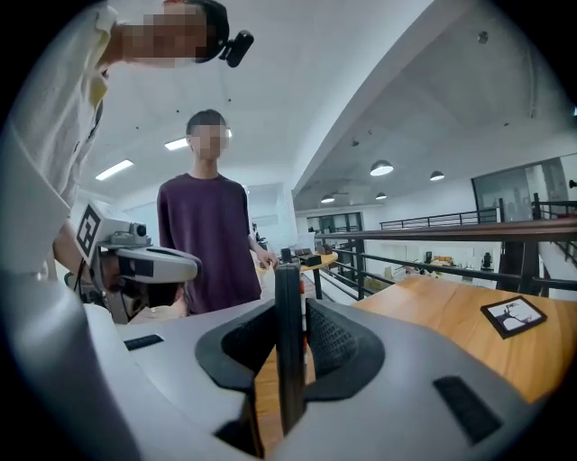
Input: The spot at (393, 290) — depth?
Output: 49.4 centimetres
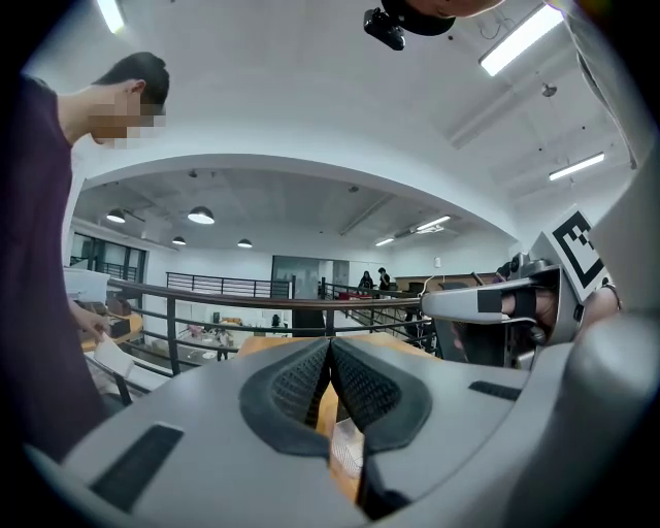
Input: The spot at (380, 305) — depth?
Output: 134.9 centimetres
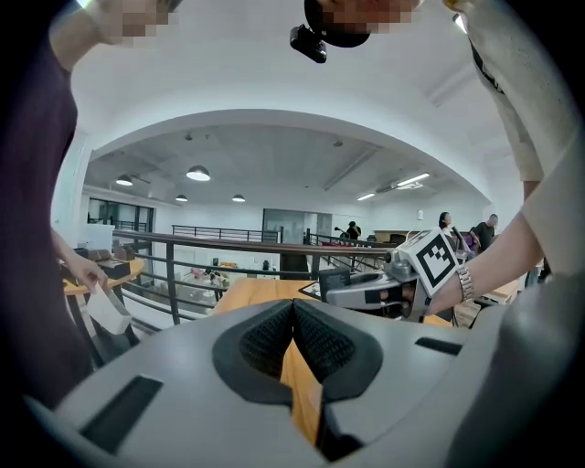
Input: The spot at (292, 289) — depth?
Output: 79.2 centimetres
